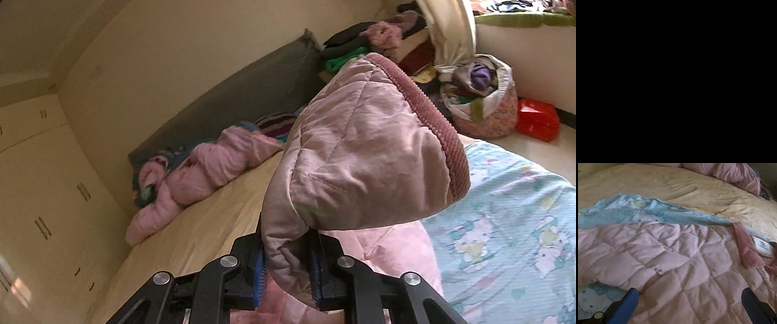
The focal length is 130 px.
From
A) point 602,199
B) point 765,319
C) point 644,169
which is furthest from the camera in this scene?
point 644,169

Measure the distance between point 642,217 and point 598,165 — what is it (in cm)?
203.2

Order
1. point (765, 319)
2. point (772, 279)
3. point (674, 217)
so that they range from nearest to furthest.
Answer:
point (765, 319) < point (772, 279) < point (674, 217)

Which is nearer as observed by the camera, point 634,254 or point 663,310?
point 663,310

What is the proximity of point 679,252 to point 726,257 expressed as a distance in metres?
0.113

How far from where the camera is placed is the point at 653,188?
1.957 feet

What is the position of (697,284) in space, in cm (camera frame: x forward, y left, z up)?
(21.7, -3.5, -7.4)

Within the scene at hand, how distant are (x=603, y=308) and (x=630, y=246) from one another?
129mm

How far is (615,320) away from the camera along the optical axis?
6.3 centimetres

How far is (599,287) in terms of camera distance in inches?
7.84

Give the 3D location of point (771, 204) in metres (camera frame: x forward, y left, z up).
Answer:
(0.969, -0.928, 0.424)

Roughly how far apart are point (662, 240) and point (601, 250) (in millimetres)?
129

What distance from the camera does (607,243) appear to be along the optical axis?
233mm

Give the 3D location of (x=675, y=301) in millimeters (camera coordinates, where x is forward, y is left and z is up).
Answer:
(183, 4, -90)

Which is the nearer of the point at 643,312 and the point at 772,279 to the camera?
the point at 643,312

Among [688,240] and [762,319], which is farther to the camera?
[688,240]

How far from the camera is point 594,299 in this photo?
0.590 feet

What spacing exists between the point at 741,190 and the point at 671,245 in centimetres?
100.9

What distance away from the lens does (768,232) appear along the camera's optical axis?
0.500 m

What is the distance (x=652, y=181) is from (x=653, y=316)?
28.43 inches

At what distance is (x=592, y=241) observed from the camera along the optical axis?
24.3 centimetres

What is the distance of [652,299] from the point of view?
0.181 metres

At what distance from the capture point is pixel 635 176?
0.728 metres
